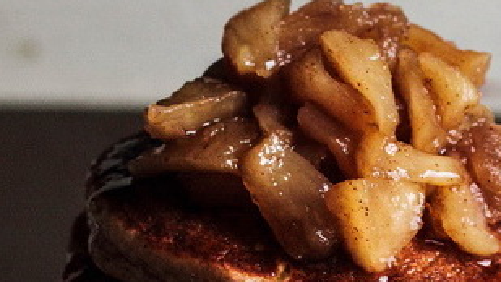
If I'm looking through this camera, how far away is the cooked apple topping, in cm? roughly 56.9 cm
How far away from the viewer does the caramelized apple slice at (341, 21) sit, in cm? roughly 59.7 cm
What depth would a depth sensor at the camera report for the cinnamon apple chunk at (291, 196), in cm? roughly 56.2 cm
